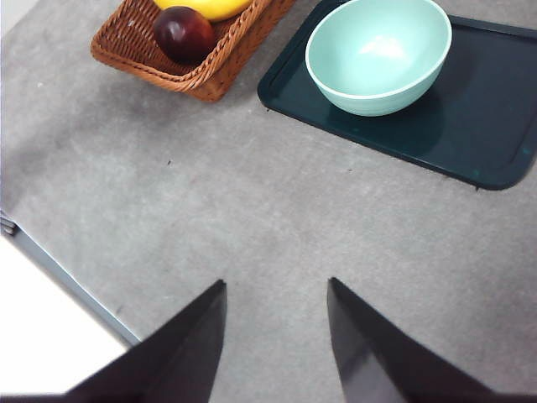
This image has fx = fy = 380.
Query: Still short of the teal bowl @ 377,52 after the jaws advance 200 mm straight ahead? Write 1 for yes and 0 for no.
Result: 1
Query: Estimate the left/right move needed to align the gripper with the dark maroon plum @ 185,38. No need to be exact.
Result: left: 98 mm
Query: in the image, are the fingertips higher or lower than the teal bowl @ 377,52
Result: lower
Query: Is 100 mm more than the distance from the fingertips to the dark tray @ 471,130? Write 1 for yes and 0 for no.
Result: 0
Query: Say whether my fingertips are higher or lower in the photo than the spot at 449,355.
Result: higher
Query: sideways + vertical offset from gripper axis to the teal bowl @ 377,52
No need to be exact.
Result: right: 102 mm / up: 73 mm
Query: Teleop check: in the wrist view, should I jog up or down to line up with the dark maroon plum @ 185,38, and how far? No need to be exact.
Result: up: 87 mm
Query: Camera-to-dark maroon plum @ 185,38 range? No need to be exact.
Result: 414 mm
